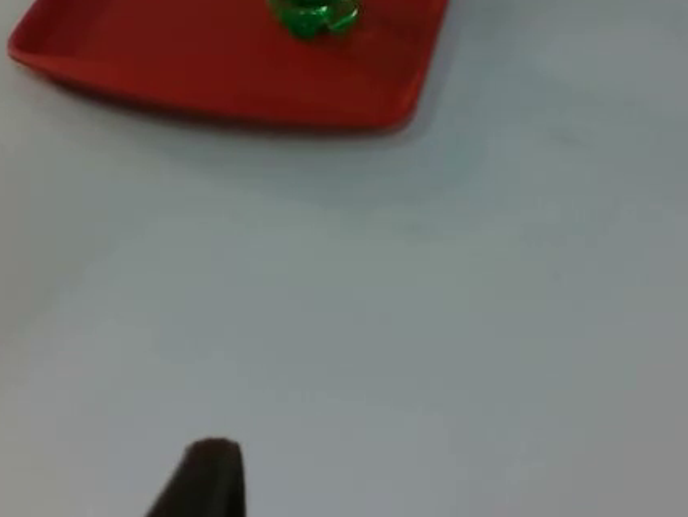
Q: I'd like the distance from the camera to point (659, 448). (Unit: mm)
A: Maybe 436 mm.
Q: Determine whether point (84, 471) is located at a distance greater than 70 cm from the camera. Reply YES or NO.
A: NO
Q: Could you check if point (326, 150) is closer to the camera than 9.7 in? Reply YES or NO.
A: NO
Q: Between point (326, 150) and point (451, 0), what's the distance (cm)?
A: approx 16.5 cm
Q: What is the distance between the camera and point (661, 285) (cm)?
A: It's 49.5 cm away.
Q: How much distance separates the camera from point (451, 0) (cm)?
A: 65.2 cm, roughly.
